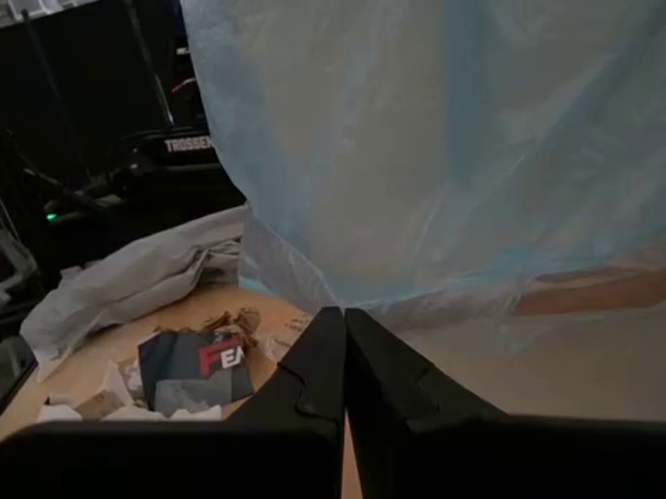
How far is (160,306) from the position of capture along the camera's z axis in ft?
2.09

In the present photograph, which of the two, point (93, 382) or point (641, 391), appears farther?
point (93, 382)

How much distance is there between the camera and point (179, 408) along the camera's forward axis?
39.8 centimetres

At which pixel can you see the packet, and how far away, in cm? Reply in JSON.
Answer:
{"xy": [196, 368], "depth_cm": 41.7}

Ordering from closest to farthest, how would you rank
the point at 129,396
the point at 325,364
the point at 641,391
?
the point at 325,364 → the point at 641,391 → the point at 129,396

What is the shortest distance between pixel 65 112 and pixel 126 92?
19.6 centimetres

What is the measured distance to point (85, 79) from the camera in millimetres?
1302

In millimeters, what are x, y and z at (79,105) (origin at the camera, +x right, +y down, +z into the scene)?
(-765, -437, 1316)

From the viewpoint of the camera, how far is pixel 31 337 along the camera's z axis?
21.60 inches

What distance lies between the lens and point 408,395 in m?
0.07

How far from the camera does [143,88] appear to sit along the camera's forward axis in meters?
1.33

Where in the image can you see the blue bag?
(471, 136)

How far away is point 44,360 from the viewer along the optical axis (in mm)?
538

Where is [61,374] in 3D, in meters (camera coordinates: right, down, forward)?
(-0.320, 0.147, 0.511)

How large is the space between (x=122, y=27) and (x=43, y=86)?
0.30 metres

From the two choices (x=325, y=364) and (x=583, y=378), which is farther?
(x=583, y=378)

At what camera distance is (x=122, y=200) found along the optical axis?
0.78m

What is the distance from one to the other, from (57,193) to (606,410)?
754 millimetres

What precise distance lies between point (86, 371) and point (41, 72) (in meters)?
1.17
